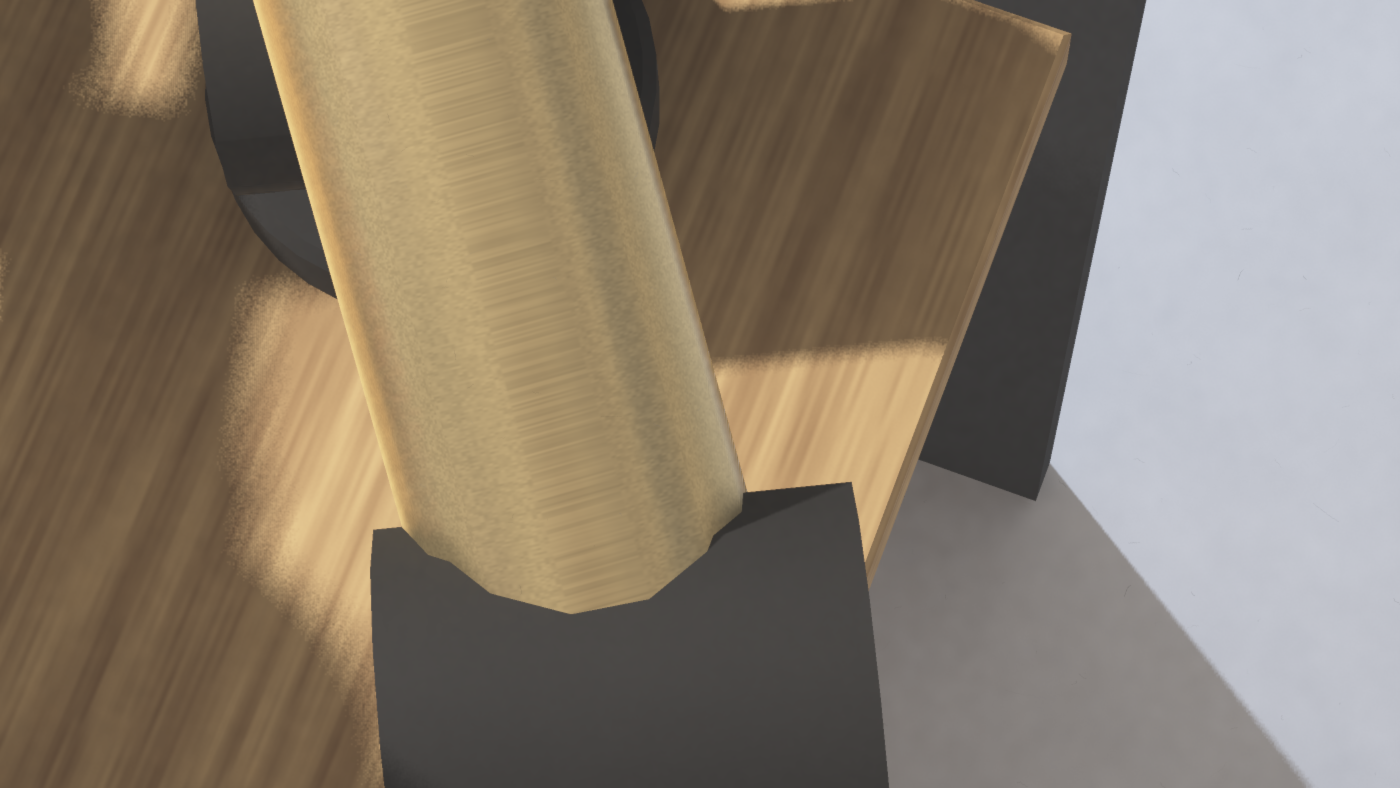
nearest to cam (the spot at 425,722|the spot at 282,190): spot at 425,722
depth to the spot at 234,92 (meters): 1.15
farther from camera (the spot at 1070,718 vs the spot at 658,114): spot at 1070,718
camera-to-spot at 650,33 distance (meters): 1.26
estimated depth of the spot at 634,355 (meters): 0.95
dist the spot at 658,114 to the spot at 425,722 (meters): 0.38
